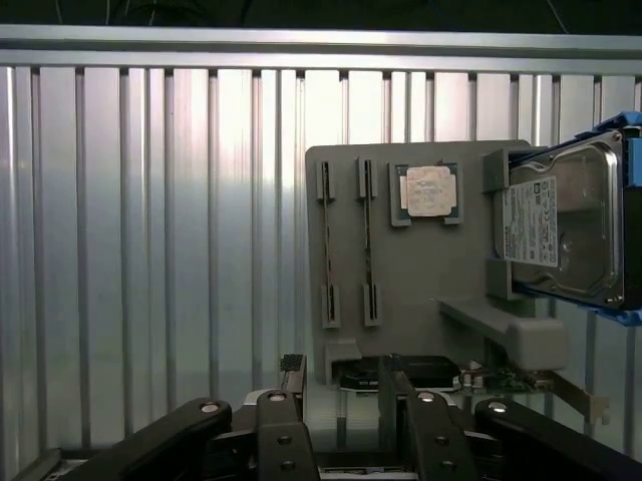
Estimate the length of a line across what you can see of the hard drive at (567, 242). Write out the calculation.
Real span ≈ 10.2 cm
Edges: (567, 143), (567, 298)
Span in pixels = 298 − 143 = 155 px
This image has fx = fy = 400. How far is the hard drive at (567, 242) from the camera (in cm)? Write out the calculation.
Depth = focal length × real span / span in pixels = 400 × 10.2 / 155 = 26.3 cm
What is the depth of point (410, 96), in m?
0.363
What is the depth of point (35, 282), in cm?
35.5
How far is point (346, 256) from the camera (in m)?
0.354
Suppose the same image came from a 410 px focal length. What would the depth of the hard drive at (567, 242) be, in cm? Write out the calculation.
Depth = focal length × real span / span in pixels = 410 × 10.2 / 155 = 27.0 cm
